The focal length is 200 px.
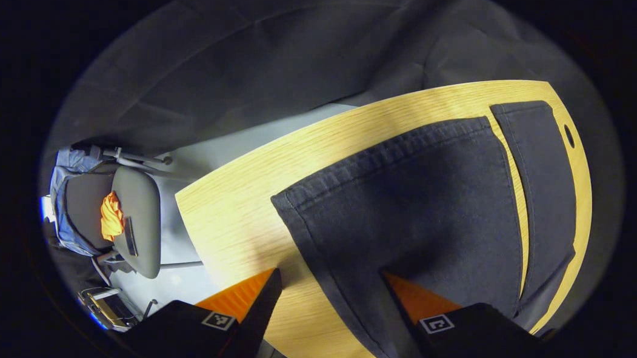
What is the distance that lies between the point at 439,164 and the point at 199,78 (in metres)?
0.621

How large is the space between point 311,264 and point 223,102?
698 millimetres

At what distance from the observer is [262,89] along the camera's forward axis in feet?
1.974

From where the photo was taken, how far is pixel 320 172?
5.75 inches

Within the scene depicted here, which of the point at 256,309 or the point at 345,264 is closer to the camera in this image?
the point at 256,309

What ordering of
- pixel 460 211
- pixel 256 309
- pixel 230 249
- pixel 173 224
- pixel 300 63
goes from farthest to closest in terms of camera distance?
pixel 173 224 → pixel 300 63 → pixel 230 249 → pixel 460 211 → pixel 256 309

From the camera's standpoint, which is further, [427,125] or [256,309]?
[427,125]

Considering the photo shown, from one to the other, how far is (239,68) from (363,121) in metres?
0.512

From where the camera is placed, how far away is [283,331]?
0.451 ft

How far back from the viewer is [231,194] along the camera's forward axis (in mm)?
158

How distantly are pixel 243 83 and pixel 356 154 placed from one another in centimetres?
58.6

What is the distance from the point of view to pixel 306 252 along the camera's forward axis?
0.142m

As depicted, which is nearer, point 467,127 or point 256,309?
point 256,309

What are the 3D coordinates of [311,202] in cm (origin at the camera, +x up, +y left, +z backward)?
(-2.0, 0.6, -14.4)

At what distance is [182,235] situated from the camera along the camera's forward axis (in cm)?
106.6

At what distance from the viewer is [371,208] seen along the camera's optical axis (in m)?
0.139

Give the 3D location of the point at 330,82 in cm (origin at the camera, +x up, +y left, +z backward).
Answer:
(41.9, -3.7, -65.1)

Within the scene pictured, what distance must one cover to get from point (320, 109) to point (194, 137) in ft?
2.167

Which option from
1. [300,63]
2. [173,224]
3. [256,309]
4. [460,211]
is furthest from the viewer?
[173,224]

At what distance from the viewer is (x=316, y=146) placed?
0.502 feet

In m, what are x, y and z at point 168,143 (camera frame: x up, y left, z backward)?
(0.256, 0.886, -0.877)

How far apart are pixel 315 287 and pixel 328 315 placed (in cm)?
4.0

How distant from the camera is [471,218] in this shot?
12.7cm
